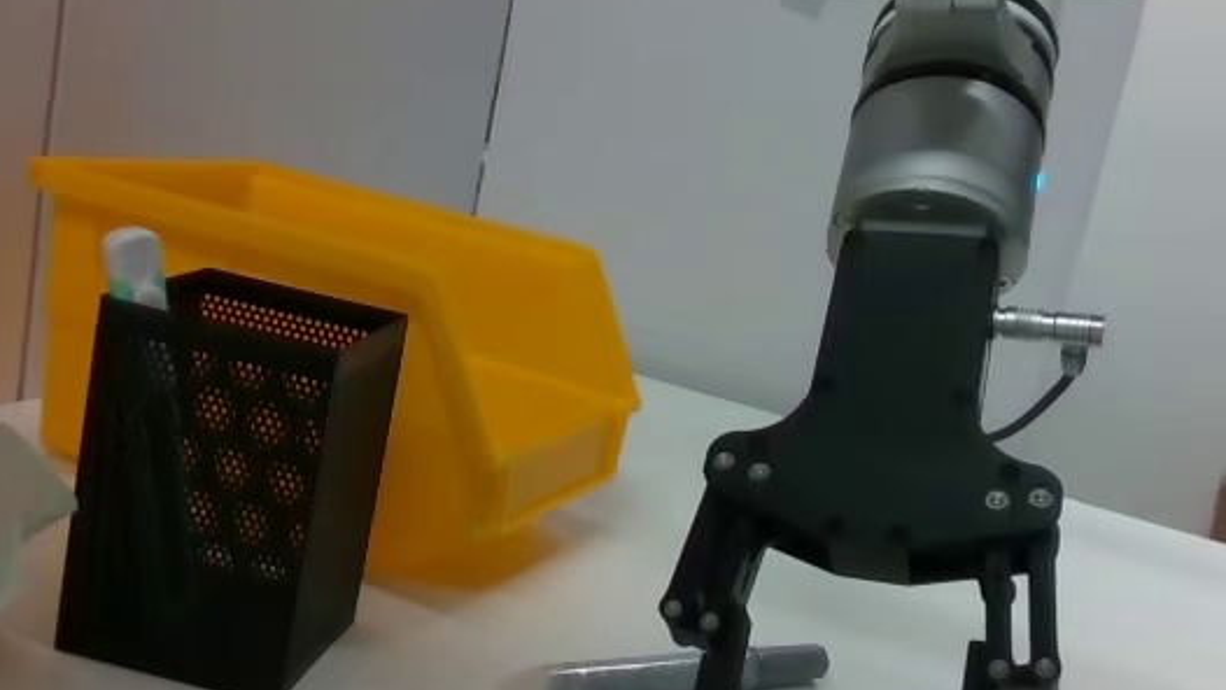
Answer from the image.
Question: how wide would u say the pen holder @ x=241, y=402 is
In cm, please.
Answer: 9.5 cm.

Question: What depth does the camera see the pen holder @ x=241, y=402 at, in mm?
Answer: 409 mm.

